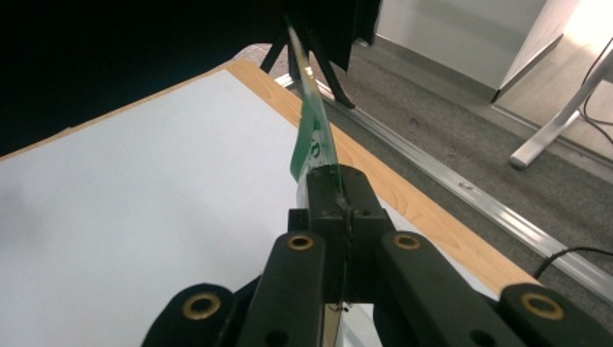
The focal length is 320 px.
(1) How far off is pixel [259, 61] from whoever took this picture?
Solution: 67.9 inches
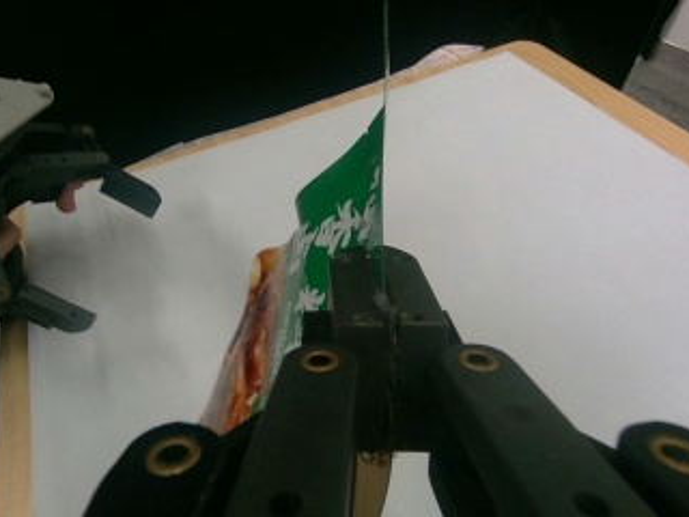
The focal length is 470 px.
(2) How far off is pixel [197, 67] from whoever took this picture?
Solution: 41.0 inches
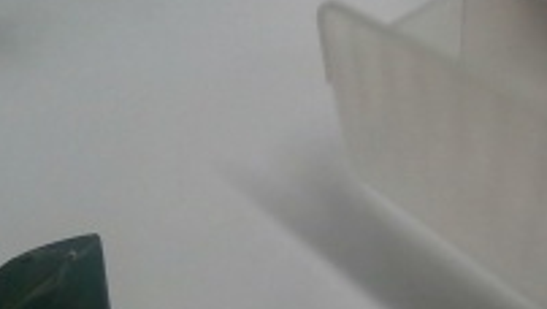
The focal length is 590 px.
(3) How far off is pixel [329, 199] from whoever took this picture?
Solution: 10.1 inches
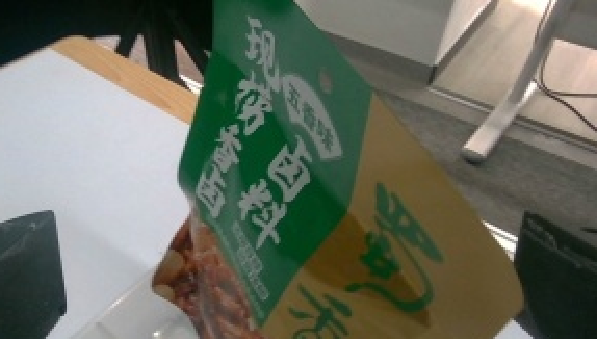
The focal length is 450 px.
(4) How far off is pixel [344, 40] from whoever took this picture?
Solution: 70.0 inches
